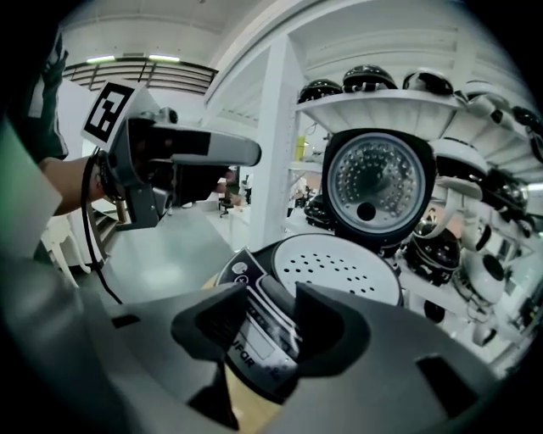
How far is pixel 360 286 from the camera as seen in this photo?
20.6cm

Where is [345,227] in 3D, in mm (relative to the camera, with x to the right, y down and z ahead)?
(196, 23, 312)

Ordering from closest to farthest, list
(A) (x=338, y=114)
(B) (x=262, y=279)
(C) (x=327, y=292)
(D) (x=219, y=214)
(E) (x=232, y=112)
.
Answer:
1. (C) (x=327, y=292)
2. (B) (x=262, y=279)
3. (A) (x=338, y=114)
4. (E) (x=232, y=112)
5. (D) (x=219, y=214)

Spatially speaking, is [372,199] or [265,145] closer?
[372,199]

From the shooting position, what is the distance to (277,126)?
0.754m

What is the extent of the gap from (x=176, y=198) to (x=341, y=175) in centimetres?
35.6

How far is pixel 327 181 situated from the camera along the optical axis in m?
0.324

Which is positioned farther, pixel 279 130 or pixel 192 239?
pixel 192 239

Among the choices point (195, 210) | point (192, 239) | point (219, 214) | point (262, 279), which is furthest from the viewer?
point (219, 214)

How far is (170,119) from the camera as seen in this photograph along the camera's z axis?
0.346ft

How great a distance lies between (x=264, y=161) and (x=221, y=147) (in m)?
0.871

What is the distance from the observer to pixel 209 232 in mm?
2249

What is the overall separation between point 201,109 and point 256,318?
3.647 m

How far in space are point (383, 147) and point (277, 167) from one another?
0.708m

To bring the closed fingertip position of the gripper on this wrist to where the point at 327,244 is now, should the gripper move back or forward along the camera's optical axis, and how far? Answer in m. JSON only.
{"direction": "forward", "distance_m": 0.200}

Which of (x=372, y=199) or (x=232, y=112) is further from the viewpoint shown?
(x=232, y=112)

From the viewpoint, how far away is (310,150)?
77.8 centimetres

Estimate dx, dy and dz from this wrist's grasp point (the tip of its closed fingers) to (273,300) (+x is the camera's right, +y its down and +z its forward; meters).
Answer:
(0.009, 0.024, 0.003)

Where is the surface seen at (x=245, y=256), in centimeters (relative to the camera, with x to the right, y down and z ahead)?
(-3.7, 5.2, 17.3)

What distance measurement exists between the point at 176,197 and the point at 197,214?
11.102 ft

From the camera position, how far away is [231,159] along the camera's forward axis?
8.9 centimetres

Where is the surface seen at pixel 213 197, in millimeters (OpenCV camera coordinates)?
(-2022, -731, 4184)

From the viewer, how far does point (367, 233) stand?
0.277 m

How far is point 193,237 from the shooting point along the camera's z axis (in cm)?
199.0

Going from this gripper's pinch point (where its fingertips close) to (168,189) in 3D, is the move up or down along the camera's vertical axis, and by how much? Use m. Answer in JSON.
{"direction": "up", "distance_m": 0.084}

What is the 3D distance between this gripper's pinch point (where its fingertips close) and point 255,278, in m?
0.033

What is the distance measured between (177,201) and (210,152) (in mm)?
111
